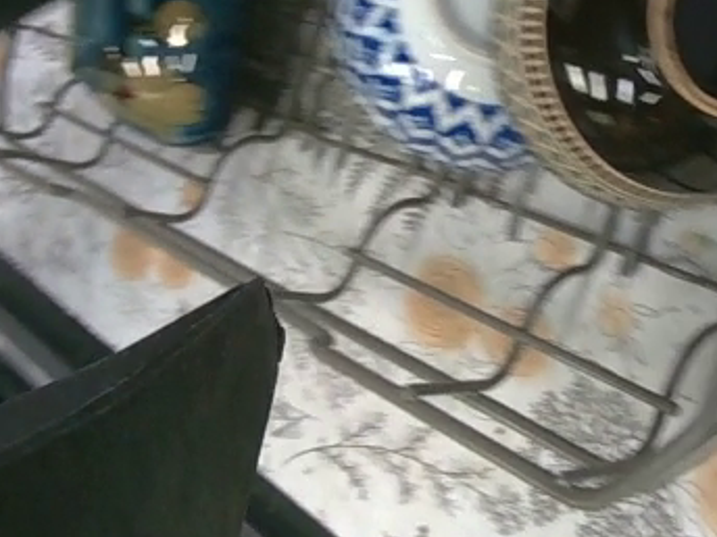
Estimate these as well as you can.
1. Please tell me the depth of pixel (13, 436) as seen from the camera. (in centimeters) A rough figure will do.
9 cm
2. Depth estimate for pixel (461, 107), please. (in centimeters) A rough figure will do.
30 cm
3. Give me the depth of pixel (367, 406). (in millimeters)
405 mm
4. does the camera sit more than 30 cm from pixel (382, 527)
yep
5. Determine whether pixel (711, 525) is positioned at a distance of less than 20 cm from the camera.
nope
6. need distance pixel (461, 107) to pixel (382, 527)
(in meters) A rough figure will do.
0.19 m
